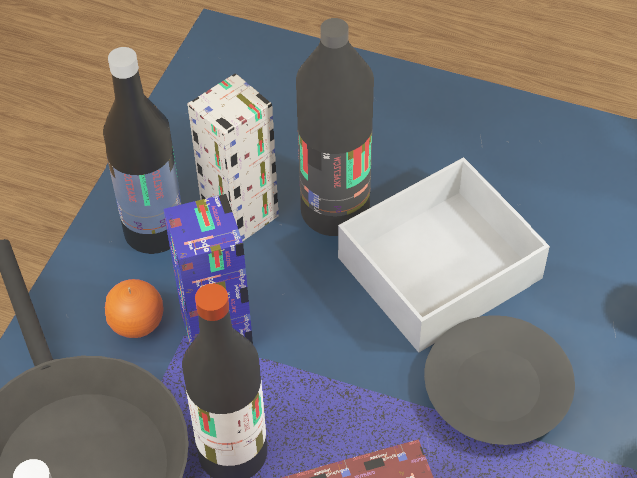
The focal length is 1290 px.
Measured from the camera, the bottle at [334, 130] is 1.4 m away.
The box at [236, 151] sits 1.5 m from the camera.
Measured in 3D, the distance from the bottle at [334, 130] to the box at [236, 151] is 0.1 m.
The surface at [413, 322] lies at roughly 1.5 m from the camera.
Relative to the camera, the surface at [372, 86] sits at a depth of 1.4 m.
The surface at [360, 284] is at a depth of 1.6 m.
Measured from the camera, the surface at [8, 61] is 2.6 m away.
